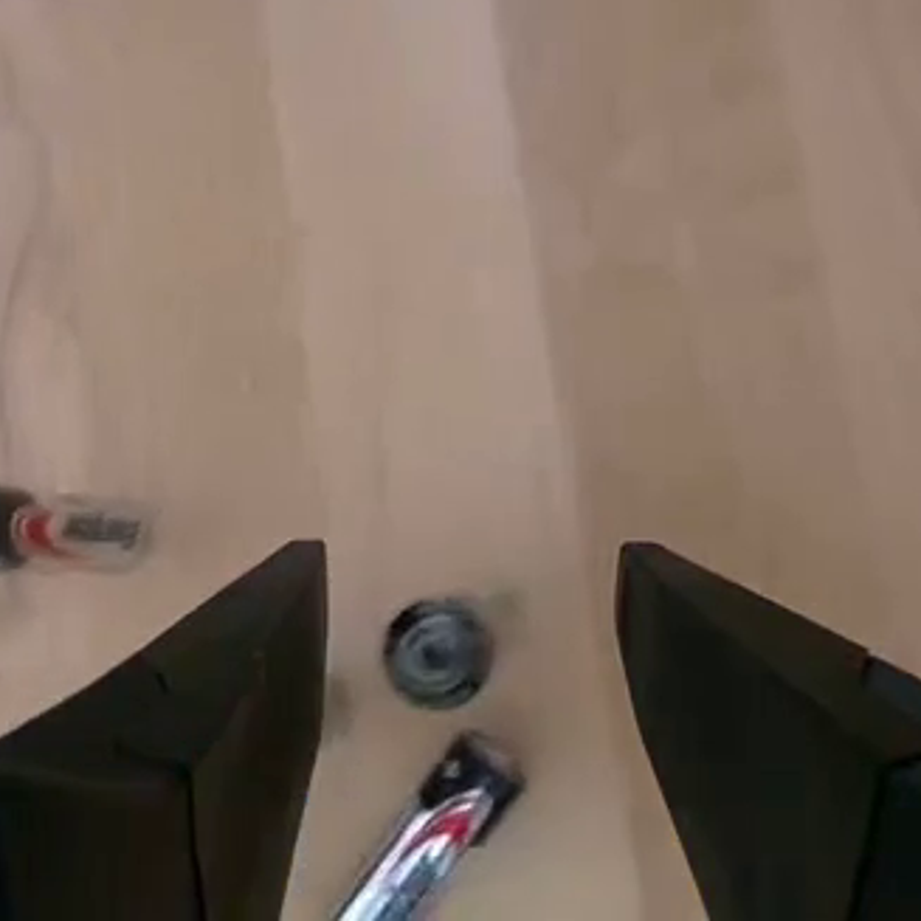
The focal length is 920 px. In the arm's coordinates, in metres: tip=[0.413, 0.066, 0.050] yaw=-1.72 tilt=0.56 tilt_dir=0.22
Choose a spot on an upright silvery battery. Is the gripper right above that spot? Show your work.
Upright silvery battery: pixel (437, 652)
Going straight down, the gripper lands at: (534, 581)
Offset right in the picture: about -0.008 m
Offset up in the picture: about -0.009 m
Picture right, in the arm's axes = (cos(yaw), sin(yaw)) = (cos(-1.72), sin(-1.72)) = (-0.149, -0.989)
Picture up, in the arm's axes = (-sin(yaw), cos(yaw)) = (0.989, -0.149)
Move = offset right * picture right + offset up * picture up = -0.008 * (-0.149, -0.989) + (-0.009) * (0.989, -0.149) = (-0.008, 0.009) m
New position = tip + move = (0.413, 0.066) + (-0.008, 0.009) = (0.405, 0.075) m
Length of the move = sqrt((-0.008)^2 + 0.009^2) = 0.012 m
Lined up (within 0.02 m)? 0.012 < 0.02, so yes
